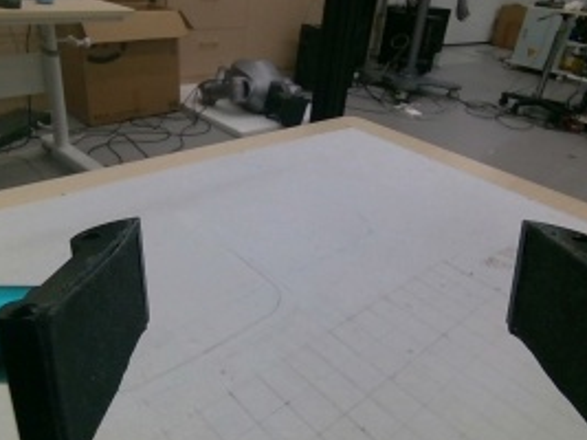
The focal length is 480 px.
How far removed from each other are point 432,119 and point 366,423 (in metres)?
2.985

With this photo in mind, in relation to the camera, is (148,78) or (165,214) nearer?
(165,214)

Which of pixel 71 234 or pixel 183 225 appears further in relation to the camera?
pixel 183 225

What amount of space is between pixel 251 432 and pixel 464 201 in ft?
1.156

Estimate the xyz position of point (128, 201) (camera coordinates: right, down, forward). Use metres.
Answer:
(-0.147, -0.017, 0.420)

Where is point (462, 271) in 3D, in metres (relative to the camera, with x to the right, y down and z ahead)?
(0.134, 0.041, 0.383)

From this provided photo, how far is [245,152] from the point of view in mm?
549

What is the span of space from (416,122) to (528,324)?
2.977 meters

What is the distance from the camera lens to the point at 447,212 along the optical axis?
18.50 inches

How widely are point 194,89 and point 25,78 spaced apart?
3.895 feet

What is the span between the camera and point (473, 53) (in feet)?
16.449

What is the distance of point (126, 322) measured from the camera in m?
0.088

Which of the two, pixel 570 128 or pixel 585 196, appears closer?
pixel 585 196

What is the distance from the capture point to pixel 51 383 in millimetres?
64

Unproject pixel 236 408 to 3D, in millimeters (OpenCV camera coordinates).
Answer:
(-30, 97, 246)

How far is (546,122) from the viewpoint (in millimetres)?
3250

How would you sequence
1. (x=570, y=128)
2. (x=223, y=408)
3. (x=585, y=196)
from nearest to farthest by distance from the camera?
(x=223, y=408) → (x=585, y=196) → (x=570, y=128)

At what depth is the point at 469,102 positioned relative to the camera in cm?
342.6

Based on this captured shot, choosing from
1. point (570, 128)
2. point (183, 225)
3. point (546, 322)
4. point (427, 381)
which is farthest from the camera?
point (570, 128)

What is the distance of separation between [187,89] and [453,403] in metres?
2.809

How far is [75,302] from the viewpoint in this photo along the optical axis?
6.9 centimetres

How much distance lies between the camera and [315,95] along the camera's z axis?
154.8 cm

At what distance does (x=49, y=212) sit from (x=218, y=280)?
165 mm
